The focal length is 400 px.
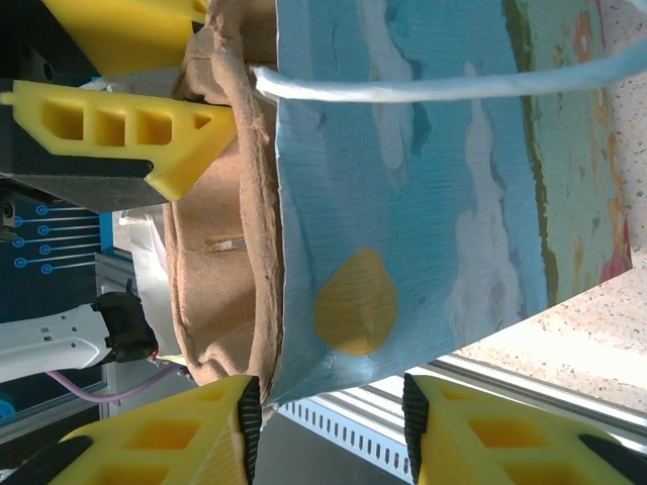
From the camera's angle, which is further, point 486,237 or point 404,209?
point 486,237

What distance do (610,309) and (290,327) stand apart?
0.943 ft

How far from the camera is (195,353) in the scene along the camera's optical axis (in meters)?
0.155

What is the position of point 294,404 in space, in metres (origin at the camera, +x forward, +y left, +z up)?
(0.493, 0.038, -0.198)

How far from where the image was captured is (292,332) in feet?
0.310

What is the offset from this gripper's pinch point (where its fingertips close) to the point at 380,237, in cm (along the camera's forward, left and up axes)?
(1.5, -1.4, 3.7)

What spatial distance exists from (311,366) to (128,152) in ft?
0.261

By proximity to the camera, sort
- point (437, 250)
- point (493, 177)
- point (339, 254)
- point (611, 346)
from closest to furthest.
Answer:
point (339, 254), point (437, 250), point (493, 177), point (611, 346)

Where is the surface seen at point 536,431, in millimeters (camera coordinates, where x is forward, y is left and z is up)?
(64, -35, -30)

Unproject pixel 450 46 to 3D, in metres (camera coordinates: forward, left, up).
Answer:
(0.130, -0.042, 0.066)

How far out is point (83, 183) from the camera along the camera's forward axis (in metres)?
0.113

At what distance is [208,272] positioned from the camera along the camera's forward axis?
159 mm

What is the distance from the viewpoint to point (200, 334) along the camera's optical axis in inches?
6.21

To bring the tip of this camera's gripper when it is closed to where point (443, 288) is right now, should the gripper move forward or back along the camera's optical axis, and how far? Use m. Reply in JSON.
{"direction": "forward", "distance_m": 0.032}

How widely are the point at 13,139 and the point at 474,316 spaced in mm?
147

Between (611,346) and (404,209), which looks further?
(611,346)

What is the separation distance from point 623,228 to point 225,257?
0.252 m

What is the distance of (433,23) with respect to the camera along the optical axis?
0.126 meters

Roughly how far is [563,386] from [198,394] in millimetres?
322

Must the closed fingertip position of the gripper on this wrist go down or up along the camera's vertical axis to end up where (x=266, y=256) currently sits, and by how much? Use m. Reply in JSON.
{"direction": "up", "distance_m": 0.032}

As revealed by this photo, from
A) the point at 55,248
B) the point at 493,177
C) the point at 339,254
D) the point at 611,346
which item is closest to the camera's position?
the point at 339,254

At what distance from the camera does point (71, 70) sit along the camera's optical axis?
150 mm

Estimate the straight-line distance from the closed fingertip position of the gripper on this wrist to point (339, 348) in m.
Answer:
0.013

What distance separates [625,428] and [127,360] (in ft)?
1.701

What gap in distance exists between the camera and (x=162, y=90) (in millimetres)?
149

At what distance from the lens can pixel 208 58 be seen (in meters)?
0.113

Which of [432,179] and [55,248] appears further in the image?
[55,248]
